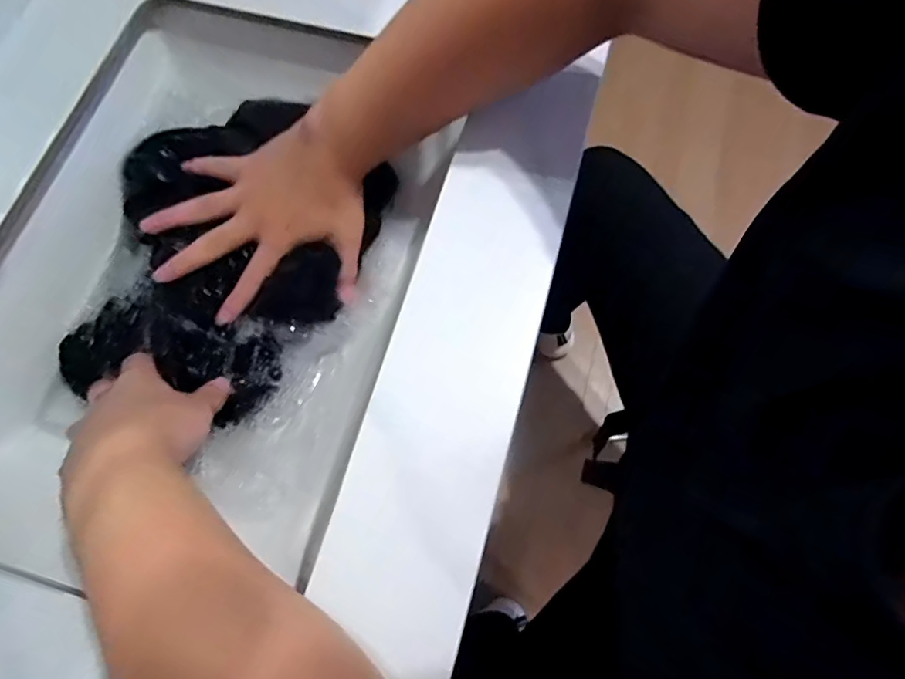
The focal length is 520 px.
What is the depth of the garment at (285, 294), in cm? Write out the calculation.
Endpoints: (285, 101), (185, 392)
Real span ~ 26.7 cm
Span in the image = sqrt((285 - 185)**2 + (392 - 101)**2) = 308 px
Distance from the camera = focal length * real span / span in the image = 520 * 26.7 / 308 = 45.1 cm
